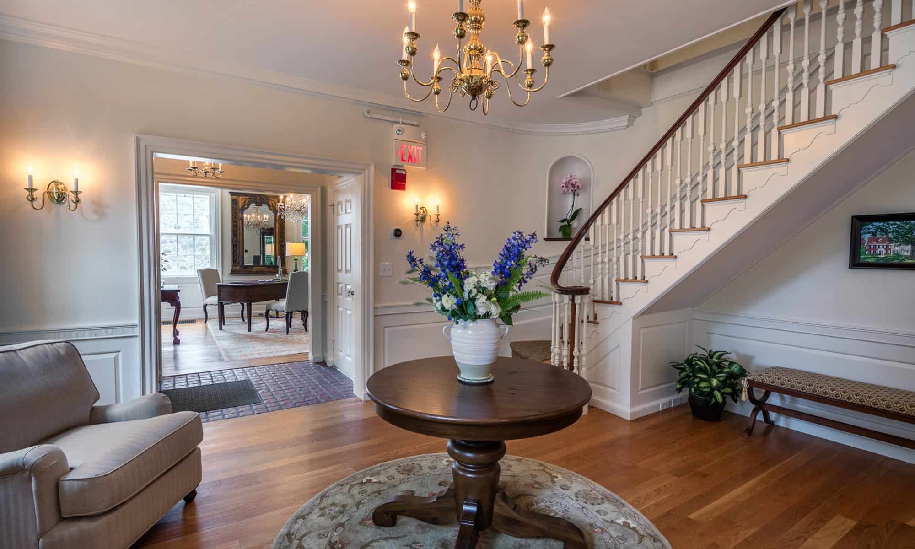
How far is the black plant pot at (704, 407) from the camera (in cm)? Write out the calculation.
Endpoints: (688, 401), (724, 410)
Real span ≈ 29.9 cm
Apparent span = √((724 − 688)² + (410 − 401)²) = 37 px
Focal length ≈ 440 px
Depth = focal length × real span ÷ apparent span = 440 × 29.9 ÷ 37 = 355.6 cm
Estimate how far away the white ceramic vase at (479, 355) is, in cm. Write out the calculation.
Endpoints: (443, 329), (508, 329)
Real span ≈ 28.8 cm
Apparent span = 508 − 443 = 65 px
Depth = focal length × real span ÷ apparent span = 440 × 28.8 ÷ 65 = 195.0 cm
